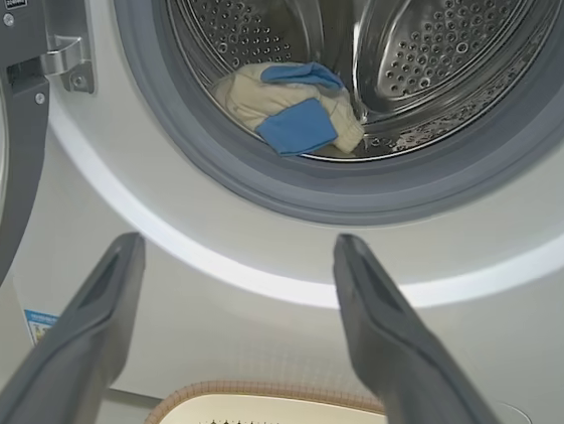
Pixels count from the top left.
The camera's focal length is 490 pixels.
Range to pixel 3,13 in cm? Round it. Answer in a sentence.
The distance from the camera to pixel 3,13 comes out to 26 cm.
Range to pixel 431,28 in cm? Round it. Answer in a sentence.
The distance from the camera to pixel 431,28 comes out to 62 cm.
Range to pixel 265,267 in cm? Round it. Answer in a sentence.
The distance from the camera to pixel 265,267 comes out to 45 cm.
Range to pixel 513,175 in cm? Round it. Answer in a sentence.
The distance from the camera to pixel 513,175 comes out to 37 cm.
